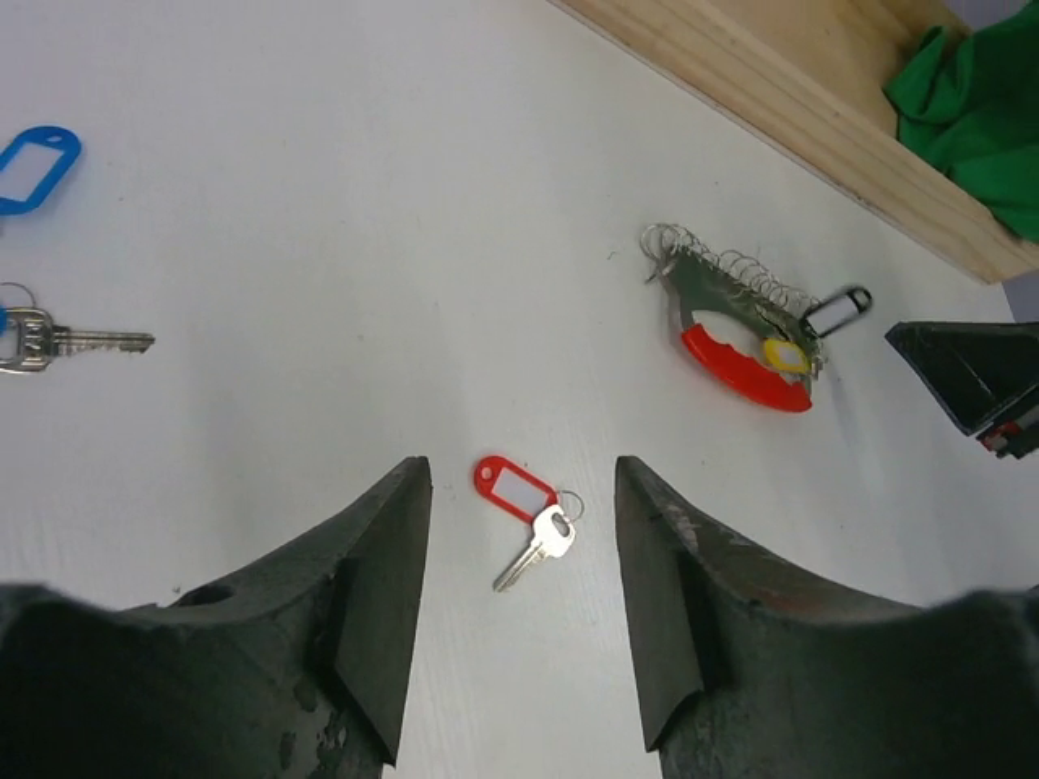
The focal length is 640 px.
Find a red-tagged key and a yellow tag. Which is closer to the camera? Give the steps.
Red-tagged key: pixel (504, 482), depth ≈ 30.9 cm
Yellow tag: pixel (784, 356), depth ≈ 42.0 cm
Comparison: 30.9 < 42.0
Answer: red-tagged key
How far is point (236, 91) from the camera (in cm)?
29.2
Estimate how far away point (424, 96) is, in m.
0.344
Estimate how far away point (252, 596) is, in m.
0.074
